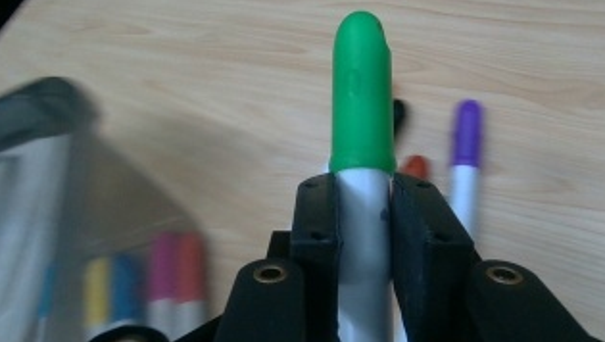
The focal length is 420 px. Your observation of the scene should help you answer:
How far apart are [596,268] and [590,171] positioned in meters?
0.054

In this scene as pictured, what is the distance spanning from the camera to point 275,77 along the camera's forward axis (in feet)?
1.097

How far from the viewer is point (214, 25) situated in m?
0.390

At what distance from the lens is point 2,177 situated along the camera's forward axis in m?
0.373

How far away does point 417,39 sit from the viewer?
0.995 ft

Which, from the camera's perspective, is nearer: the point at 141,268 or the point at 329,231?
the point at 329,231

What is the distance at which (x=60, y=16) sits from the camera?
1.624ft

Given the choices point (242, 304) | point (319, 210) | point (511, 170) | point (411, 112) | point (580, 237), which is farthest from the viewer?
point (411, 112)

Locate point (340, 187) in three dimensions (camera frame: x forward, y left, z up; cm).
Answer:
(10.3, -1.0, -0.4)

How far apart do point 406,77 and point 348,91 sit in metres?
0.190

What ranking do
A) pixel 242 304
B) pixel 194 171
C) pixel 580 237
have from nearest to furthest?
pixel 242 304 < pixel 580 237 < pixel 194 171

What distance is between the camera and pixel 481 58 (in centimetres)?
27.8

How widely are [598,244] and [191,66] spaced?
0.329 meters

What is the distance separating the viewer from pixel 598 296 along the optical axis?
19.4 centimetres

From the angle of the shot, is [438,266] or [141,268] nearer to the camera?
[438,266]

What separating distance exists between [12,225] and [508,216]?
37.4 centimetres

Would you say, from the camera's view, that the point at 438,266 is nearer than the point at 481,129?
Yes

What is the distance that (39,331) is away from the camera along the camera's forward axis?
0.296m

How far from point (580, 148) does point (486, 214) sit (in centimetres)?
6.5

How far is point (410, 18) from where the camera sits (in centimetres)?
31.4

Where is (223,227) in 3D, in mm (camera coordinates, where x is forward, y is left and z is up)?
(288, 54, -39)

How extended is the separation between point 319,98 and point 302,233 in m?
0.240

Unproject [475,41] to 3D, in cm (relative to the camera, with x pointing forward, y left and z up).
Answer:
(28.5, -11.9, 8.9)
